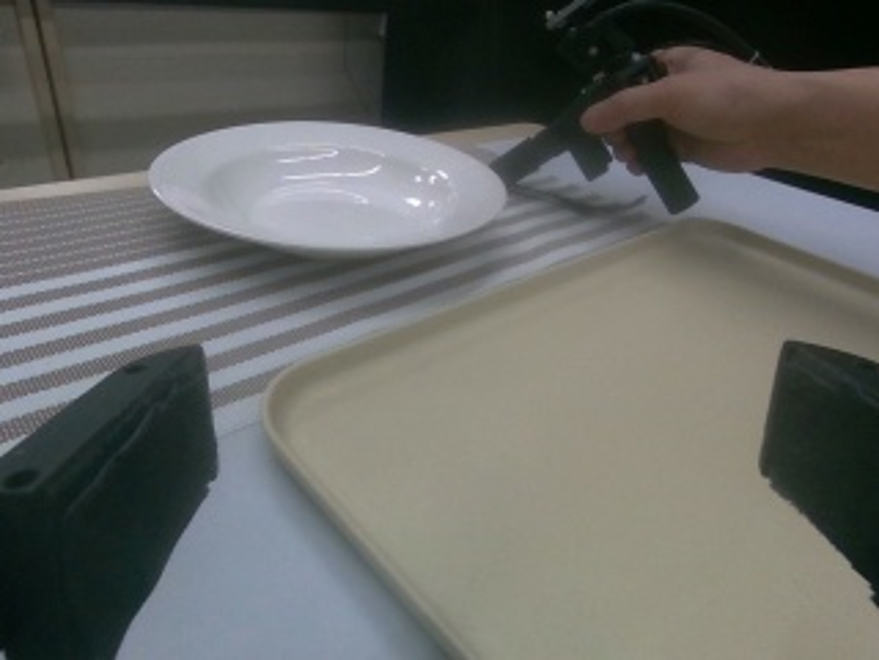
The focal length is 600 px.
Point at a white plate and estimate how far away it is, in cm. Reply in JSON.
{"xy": [320, 188], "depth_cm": 42.2}
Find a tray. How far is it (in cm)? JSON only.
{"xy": [520, 441], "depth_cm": 23.4}
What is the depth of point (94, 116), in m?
1.340
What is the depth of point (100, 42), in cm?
128.6
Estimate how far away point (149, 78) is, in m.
1.385
